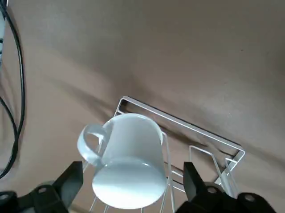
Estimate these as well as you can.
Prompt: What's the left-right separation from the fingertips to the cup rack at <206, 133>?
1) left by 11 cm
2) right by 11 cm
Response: 2)

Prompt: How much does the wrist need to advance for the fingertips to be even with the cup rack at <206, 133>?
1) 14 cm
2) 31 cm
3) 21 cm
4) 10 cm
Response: 1)

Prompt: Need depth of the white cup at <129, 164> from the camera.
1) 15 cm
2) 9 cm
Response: 1)

